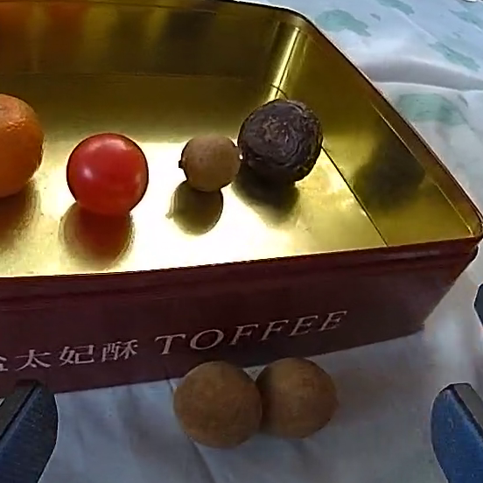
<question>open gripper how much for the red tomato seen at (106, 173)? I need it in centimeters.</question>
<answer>roughly 2.9 centimeters</answer>
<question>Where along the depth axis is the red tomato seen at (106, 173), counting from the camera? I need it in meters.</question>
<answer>About 0.183 meters.</answer>
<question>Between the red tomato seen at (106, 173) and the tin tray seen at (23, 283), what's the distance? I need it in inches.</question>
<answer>That's roughly 3.2 inches.</answer>
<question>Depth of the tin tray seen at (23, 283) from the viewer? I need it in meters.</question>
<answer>Roughly 0.109 meters.</answer>
